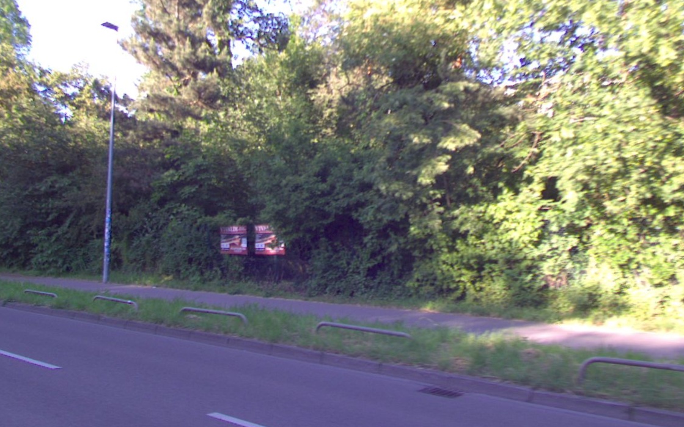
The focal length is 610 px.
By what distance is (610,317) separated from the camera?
453 inches

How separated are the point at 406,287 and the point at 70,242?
14235 millimetres

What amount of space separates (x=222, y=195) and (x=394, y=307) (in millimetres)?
9901

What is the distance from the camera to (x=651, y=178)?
1109 centimetres

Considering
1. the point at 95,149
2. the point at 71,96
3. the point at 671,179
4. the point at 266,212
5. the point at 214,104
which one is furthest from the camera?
the point at 71,96

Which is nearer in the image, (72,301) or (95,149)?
(72,301)

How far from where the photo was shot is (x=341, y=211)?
14998 mm

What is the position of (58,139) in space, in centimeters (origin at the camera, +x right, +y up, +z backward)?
(-1096, 278, -2286)

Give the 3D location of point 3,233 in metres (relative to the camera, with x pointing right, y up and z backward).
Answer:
(-13.95, -0.80, -24.26)

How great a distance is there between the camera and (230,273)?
2144 centimetres

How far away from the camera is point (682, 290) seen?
441 inches

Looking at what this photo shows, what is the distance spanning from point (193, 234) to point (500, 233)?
10087 millimetres

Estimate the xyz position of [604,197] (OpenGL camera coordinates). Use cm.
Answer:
(503, 30, -1212)

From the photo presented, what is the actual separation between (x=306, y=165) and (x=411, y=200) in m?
4.12

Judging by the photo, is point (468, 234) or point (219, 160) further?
point (219, 160)

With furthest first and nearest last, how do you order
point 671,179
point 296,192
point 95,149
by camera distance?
point 95,149 > point 296,192 > point 671,179

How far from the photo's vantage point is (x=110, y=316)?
40.2 feet

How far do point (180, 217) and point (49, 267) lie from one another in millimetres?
6815

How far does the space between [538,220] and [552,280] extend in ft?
3.94

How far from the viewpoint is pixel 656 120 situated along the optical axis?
10454 millimetres

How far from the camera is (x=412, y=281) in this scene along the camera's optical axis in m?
14.4

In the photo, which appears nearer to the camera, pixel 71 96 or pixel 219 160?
pixel 219 160

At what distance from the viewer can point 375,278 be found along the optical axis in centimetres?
1599
